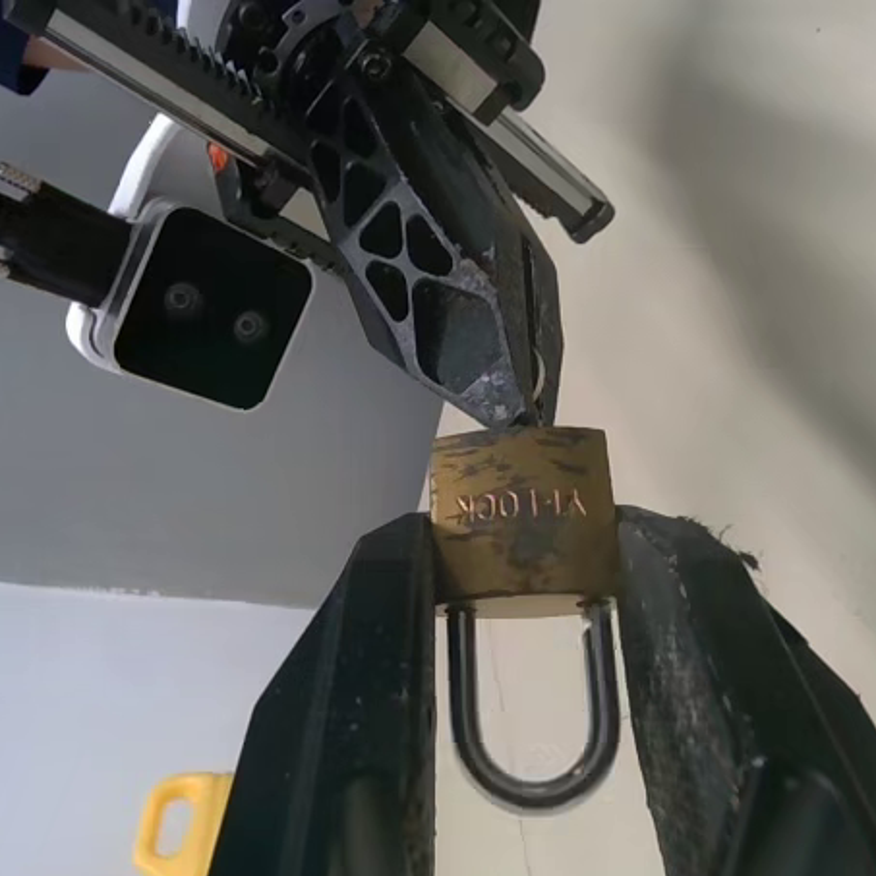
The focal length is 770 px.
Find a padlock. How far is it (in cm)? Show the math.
Location: (523, 501)
Edge pixels: (519, 430), (538, 809)
Size in the image = sqrt((538 - 519)^2 + (809 - 430)^2) = 379 px
Actual size ≈ 4.8 cm
Depth = focal length * actual size / size in the image = 770 * 4.8 / 379 = 9.8 cm
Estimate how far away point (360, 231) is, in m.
0.13
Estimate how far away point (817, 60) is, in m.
0.20
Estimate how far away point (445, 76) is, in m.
0.13
